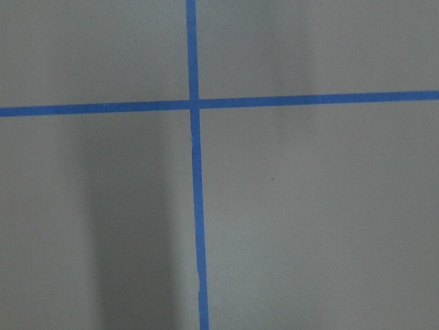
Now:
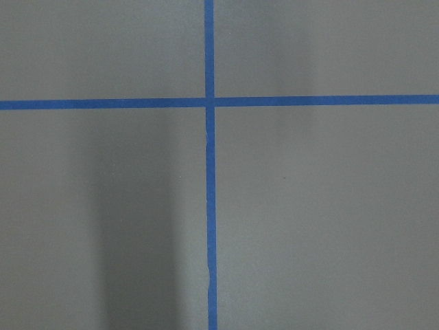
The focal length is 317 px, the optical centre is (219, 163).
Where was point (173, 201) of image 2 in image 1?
[160, 206]
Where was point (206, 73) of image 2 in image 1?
[190, 74]
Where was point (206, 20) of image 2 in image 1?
[188, 20]
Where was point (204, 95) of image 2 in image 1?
[188, 98]
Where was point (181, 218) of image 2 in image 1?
[169, 223]
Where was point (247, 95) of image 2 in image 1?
[232, 96]
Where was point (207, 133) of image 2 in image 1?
[192, 136]
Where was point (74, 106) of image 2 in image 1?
[55, 112]
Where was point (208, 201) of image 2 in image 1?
[195, 205]
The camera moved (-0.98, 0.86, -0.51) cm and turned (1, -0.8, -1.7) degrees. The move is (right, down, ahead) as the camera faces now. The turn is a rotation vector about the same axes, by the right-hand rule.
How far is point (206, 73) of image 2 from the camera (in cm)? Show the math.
In image 1: (190, 74)
Lens distortion: small
Without the rotation = (190, 74) rotated by (-1, 0.8, 1.7) degrees = (197, 79)
Disparity in x = 197 - 206 = -9 px, too small to triangulate
Depth ≈ 35.1 cm
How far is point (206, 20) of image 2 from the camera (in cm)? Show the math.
In image 1: (188, 20)
Lens distortion: small
Without the rotation = (188, 20) rotated by (-1, 0.8, 1.7) degrees = (197, 26)
Disparity in x = 197 - 206 = -9 px, too small to triangulate
Depth ≈ 34.9 cm
